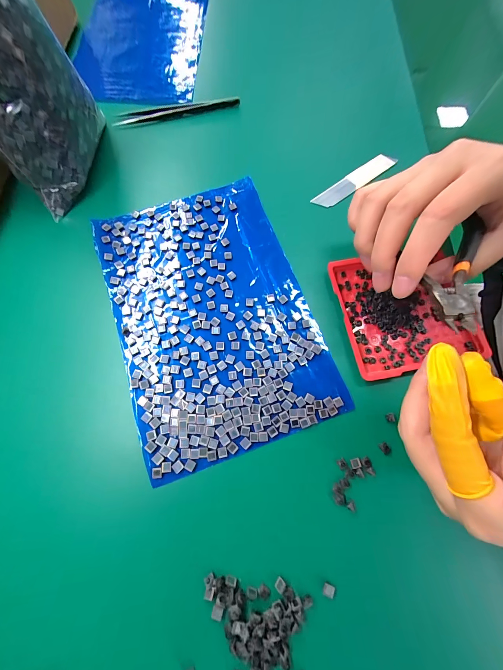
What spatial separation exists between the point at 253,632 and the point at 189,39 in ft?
1.87

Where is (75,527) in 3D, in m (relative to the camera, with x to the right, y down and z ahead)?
(-0.170, 0.187, 0.256)

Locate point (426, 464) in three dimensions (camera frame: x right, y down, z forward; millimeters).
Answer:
(93, 69, 141)

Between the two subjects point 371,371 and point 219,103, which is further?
point 219,103

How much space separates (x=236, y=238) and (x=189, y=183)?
22.0cm

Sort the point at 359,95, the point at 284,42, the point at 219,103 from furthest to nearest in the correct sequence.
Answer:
the point at 359,95 > the point at 284,42 > the point at 219,103

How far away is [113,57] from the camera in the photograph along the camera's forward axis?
315mm

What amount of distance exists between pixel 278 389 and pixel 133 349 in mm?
115

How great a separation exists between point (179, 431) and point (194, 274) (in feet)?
0.41

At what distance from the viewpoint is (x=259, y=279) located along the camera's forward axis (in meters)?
0.22

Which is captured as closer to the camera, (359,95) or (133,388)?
(133,388)

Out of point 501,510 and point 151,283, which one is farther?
point 151,283

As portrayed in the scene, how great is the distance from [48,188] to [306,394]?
0.901 ft

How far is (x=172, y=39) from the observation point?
1.062 feet

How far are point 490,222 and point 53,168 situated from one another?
319mm

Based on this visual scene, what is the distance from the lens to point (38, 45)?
17.6 cm

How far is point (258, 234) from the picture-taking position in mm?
238

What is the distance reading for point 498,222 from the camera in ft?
0.51

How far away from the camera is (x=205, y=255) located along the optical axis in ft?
0.75

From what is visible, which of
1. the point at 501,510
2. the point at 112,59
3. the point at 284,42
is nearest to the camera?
the point at 501,510

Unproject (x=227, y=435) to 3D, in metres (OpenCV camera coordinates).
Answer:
(-0.017, 0.069, 0.183)

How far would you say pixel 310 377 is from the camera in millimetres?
197

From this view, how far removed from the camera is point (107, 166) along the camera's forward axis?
1.031ft
